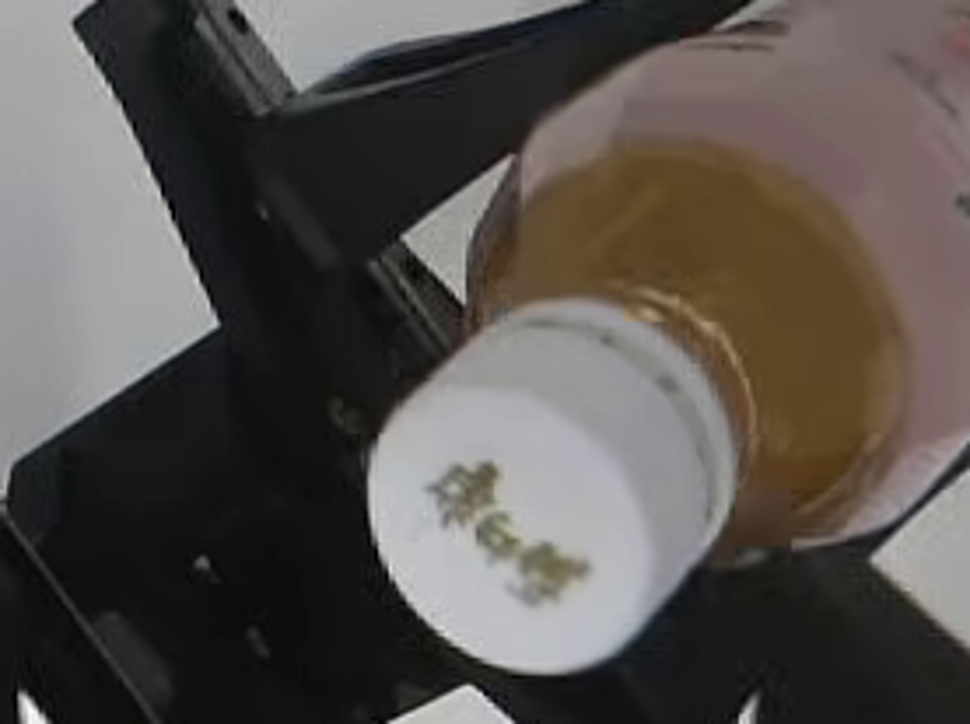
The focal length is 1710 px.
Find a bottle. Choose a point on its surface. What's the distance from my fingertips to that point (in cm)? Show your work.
Where the fingertips would meet: at (390, 674), depth ~ 12.1 cm
Bottle: at (859, 222), depth ~ 15.6 cm
Forward = object depth - fingertip depth = 15.6 - 12.1 = 3.5 cm
Right of the fingertips ~ 4.2 cm
Down from the fingertips ~ -3.4 cm
Distance = sqrt(forward**2 + right**2 + down**2) = sqrt(3.5**2 + 4.2**2 + (-3.4)**2) = 6.4 cm
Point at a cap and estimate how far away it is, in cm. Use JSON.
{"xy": [544, 491], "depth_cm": 12.8}
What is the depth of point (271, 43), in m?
0.438
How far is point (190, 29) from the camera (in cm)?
20.7
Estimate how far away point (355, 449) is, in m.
0.211
